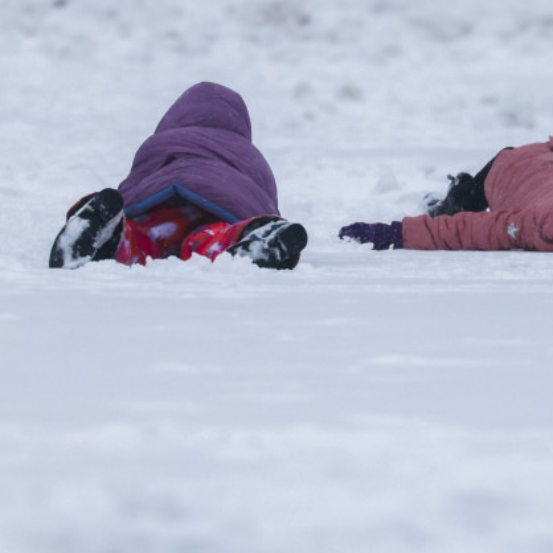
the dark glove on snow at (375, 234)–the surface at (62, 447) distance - 1.86 m
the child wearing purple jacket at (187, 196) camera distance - 3.67 m
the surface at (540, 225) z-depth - 4.08 m
